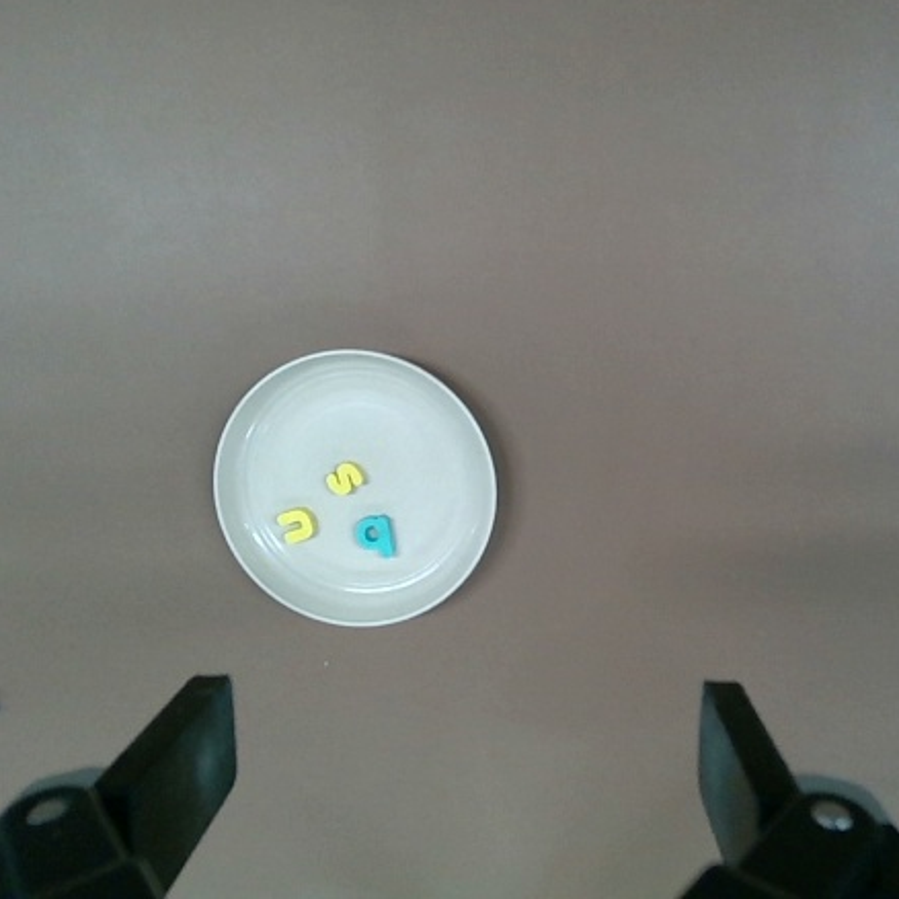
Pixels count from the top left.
(1) I'm about to grab the beige plate located at (x=430, y=430). How wide is it?
Solution: 7.8 inches.
